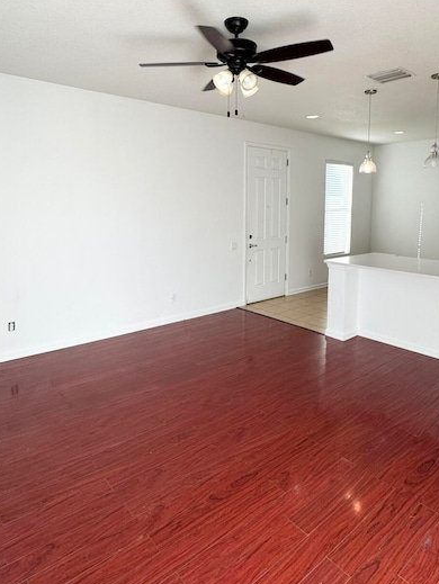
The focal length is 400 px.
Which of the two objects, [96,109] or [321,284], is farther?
[321,284]

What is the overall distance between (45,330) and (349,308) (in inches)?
139

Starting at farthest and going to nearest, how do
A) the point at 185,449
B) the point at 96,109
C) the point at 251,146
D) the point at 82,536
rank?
the point at 251,146 → the point at 96,109 → the point at 185,449 → the point at 82,536

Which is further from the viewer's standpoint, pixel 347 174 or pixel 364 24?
pixel 347 174

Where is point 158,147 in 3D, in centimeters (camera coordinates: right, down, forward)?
(-78, -186, 498)

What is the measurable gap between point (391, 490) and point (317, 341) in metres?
2.50

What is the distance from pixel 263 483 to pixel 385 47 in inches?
129

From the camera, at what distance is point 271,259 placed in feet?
21.9

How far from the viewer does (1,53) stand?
10.6 feet

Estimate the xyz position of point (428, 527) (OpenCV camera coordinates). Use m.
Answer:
(1.08, 1.19, 2.24)

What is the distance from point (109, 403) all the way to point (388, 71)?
3.88 meters

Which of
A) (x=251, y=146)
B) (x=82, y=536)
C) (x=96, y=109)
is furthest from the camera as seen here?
(x=251, y=146)

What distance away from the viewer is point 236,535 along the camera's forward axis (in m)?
2.22

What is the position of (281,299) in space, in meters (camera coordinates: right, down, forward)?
(1.05, 0.08, 6.81)

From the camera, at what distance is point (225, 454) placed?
9.40 feet

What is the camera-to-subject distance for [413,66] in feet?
11.1

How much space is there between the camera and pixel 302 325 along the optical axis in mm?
5497

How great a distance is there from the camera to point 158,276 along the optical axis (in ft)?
17.5

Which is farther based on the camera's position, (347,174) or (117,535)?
(347,174)

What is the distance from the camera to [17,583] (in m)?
1.98

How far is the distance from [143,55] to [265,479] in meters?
3.31

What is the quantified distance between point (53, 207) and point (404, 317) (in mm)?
4131

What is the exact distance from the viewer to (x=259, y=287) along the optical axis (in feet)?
21.7
